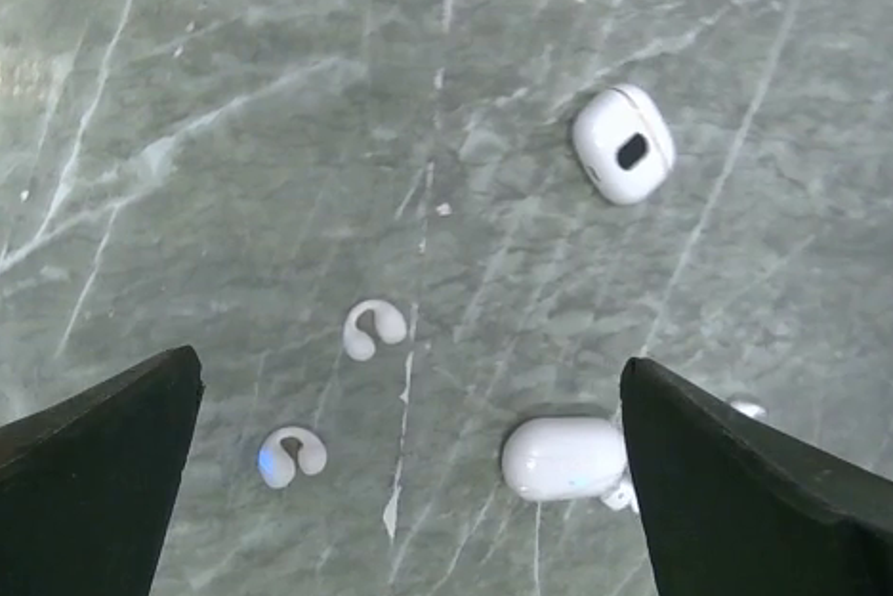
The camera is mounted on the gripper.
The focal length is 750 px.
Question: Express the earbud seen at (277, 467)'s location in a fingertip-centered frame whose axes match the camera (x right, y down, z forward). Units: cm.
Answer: (-6.0, 5.8, 15.5)

